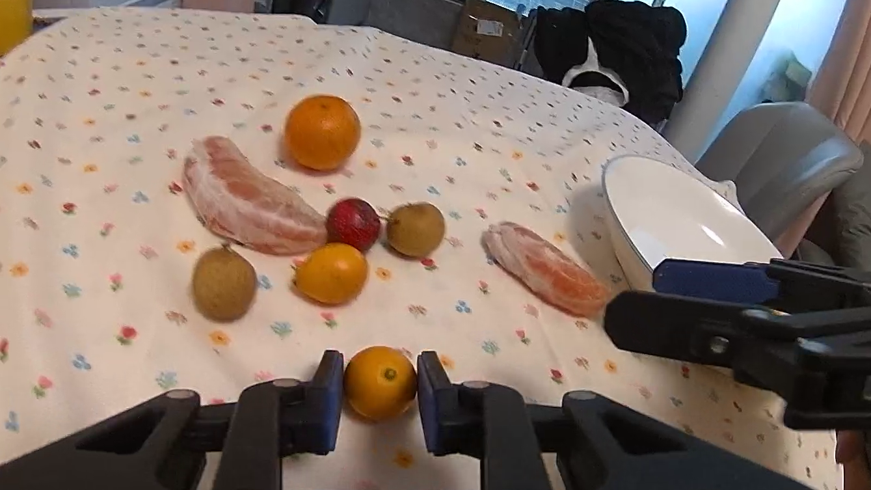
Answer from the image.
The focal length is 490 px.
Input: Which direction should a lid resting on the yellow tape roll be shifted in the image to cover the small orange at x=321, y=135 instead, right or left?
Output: right
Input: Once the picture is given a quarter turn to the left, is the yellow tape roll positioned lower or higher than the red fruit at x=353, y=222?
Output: lower
